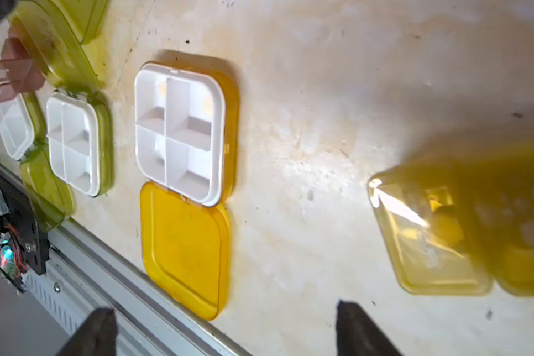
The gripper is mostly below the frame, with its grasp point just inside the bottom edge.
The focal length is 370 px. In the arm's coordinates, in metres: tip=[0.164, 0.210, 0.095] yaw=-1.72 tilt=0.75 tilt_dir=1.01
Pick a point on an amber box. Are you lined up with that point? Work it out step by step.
Amber box: pixel (498, 224)
Going straight down, the gripper lands at: (355, 221)
Error right in the image ≈ 0.049 m
Error up in the image ≈ 0.023 m
Image right, in the arm's axes = (cos(yaw), sin(yaw)) = (cos(-1.72), sin(-1.72)) = (-0.149, -0.989)
Image up, in the arm's axes = (-sin(yaw), cos(yaw)) = (0.989, -0.149)
Move = error right × image right + error up × image up = 0.049 × (-0.149, -0.989) + 0.023 × (0.989, -0.149) = (0.015, -0.052) m
Goal = tip + move = (0.164, 0.210) + (0.015, -0.052) = (0.179, 0.158) m
Length of the move = √(0.015² + (-0.052)²) = 0.054 m
Lined up (within 0.02 m)? 0.054 ≥ 0.02, so no
